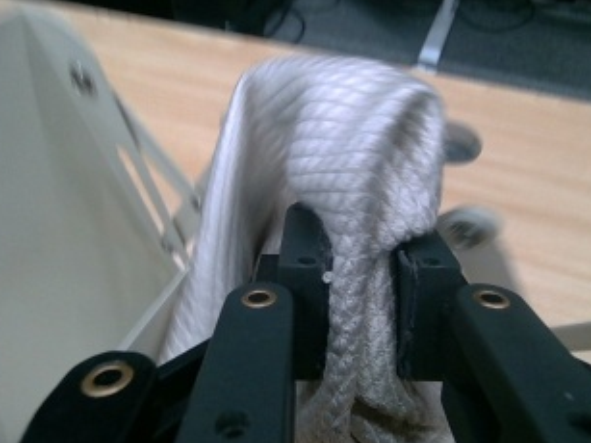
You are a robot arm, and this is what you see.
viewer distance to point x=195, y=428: 0.049 m
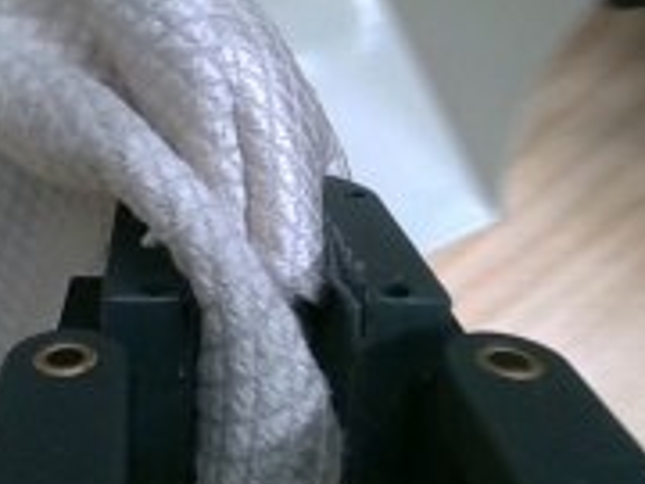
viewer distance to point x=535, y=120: 0.203 m
